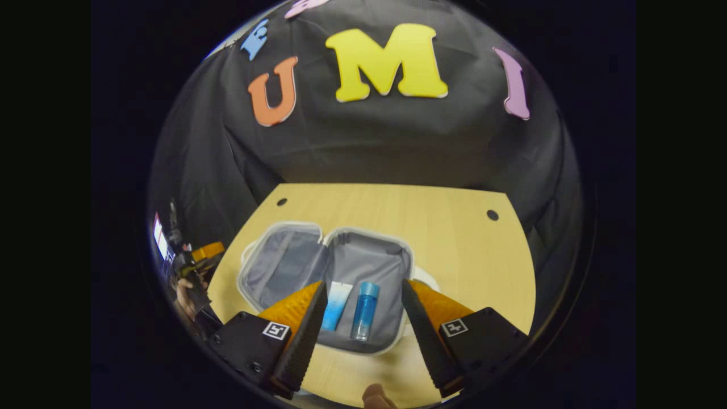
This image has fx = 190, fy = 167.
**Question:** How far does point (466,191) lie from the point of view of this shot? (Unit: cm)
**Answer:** approximately 59.9 cm

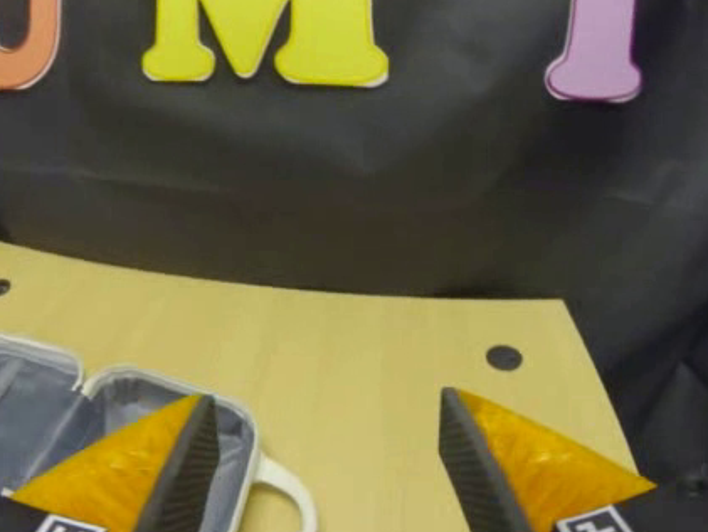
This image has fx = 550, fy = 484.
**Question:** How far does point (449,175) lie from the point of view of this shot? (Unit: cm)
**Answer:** approximately 73.8 cm

